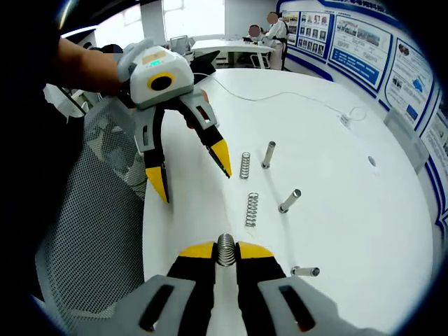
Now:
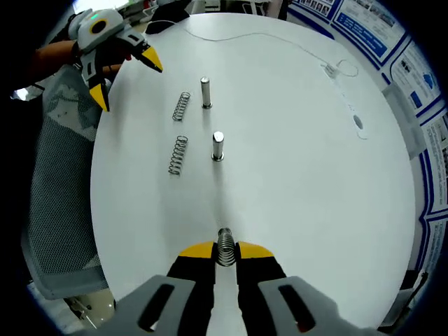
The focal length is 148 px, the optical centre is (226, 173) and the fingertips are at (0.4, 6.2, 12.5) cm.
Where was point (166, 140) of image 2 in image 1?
[236, 197]
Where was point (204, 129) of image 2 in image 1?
[269, 187]
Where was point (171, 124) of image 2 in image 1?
[238, 182]
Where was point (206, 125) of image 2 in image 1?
[270, 183]
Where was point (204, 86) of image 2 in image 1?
[270, 149]
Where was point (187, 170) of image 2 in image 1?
[261, 222]
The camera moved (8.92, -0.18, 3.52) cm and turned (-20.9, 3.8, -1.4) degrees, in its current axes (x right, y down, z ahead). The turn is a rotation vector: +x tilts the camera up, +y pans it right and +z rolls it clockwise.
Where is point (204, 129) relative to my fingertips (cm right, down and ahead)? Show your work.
Same point in image 1: (269, 187)
Lens distortion: small
With the camera's turn undone = (269, 187) rotated by (20.9, -3.8, 1.4) degrees = (260, 133)
Shift in x = 260 - 204 = 56 px
Pixels from centre = 260 - 226 = 34 px
Depth = (focal length * move right - pixels from centre * move ahead) / shift = (148 * 8.92 - 34 * 3.52) / 56 = (1320.16 - 119.68) / 56 = 1200.48 / 56 = 21.4 cm
Right of the camera ~ -3.4 cm
Down from the camera ~ -6.6 cm
From the fingertips = (right, down, depth) - fingertips = (-3.4, -6.6, 21.4) - (0.4, 6.2, 12.5) = (-3.8, -12.8, 8.9) cm
Would the fingertips close on that exact spot? no
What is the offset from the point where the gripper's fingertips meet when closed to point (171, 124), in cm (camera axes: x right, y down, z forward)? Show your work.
Same point in image 1: (238, 182)
Lens distortion: too large to triangulate
Estimated depth ~ 20.7 cm
Right of the camera ~ -8.5 cm
Down from the camera ~ -7.6 cm
From the fingertips = (right, down, depth) - fingertips = (-8.5, -7.6, 20.7) - (0.4, 6.2, 12.5) = (-8.9, -13.8, 8.2) cm
Would the fingertips close on that exact spot? no
